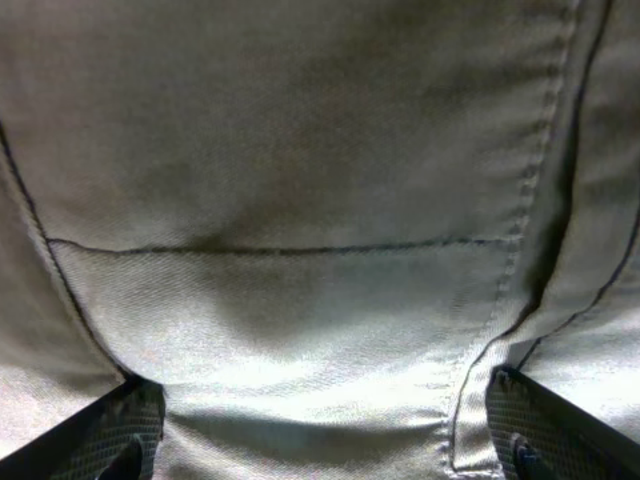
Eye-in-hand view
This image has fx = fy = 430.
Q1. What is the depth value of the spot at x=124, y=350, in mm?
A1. 84 mm

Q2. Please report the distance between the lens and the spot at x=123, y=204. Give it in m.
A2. 0.069 m

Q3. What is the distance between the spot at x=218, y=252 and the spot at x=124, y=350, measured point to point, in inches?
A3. 1.1 in

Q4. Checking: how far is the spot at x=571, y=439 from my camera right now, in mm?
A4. 65 mm

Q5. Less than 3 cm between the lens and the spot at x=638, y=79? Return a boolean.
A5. false

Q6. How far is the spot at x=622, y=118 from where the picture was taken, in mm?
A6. 67 mm

